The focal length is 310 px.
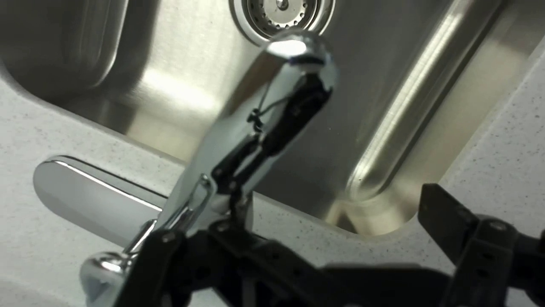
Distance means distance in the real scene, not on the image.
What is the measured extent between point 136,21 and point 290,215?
29.0cm

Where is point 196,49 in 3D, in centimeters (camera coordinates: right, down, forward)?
(-9.4, -12.8, 38.0)

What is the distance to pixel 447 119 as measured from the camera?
31.8cm

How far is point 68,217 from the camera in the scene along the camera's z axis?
285mm

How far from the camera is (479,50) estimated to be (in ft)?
1.03

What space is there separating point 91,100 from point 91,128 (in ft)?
0.34

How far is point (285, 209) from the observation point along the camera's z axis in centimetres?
28.0

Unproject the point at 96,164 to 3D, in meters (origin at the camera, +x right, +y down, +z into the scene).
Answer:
(-0.156, 0.009, 0.275)

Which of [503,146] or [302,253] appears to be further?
[302,253]

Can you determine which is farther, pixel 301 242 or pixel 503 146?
pixel 301 242

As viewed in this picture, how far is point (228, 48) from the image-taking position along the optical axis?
37.8 cm

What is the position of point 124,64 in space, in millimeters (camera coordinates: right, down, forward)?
(-182, -109, 381)

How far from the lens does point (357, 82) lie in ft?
1.24

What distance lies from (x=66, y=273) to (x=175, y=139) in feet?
0.58

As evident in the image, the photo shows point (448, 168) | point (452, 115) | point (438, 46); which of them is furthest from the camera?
point (438, 46)

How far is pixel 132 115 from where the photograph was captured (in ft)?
1.23

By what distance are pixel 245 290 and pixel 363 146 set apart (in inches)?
12.74

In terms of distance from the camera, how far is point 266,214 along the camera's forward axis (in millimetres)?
282

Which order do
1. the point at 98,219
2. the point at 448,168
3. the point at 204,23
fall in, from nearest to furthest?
1. the point at 448,168
2. the point at 98,219
3. the point at 204,23

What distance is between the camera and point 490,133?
0.24m

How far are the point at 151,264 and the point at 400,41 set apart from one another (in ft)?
1.17

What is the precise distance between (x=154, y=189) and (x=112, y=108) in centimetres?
14.4

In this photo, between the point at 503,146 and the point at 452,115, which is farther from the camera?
the point at 452,115
